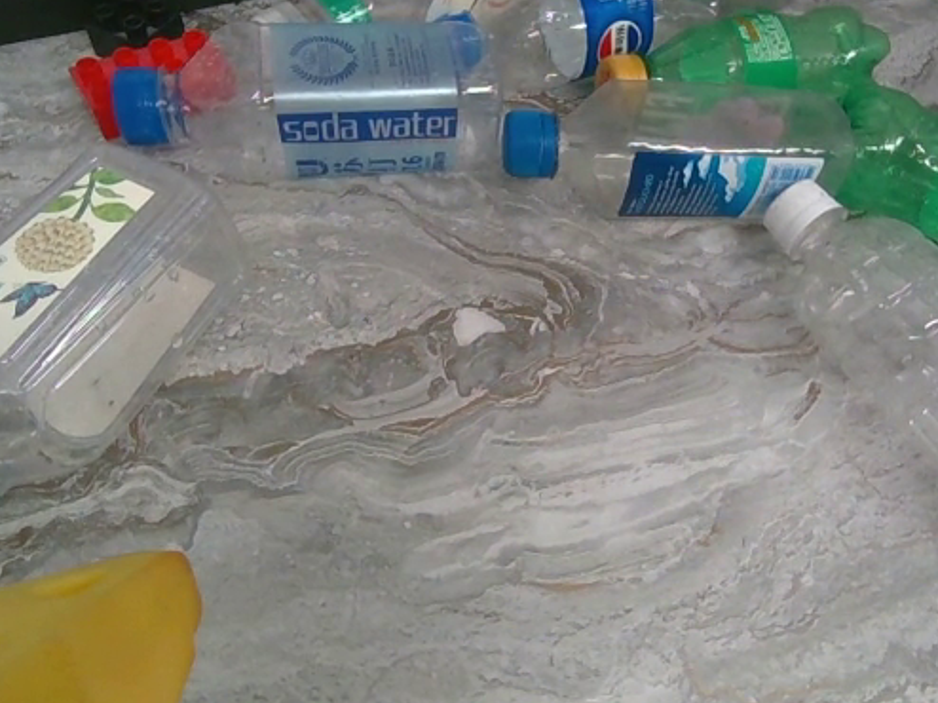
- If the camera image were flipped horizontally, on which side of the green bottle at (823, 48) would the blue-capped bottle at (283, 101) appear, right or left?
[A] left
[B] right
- B
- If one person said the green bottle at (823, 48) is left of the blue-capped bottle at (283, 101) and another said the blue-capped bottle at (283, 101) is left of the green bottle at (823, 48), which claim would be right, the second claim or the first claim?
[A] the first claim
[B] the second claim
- B
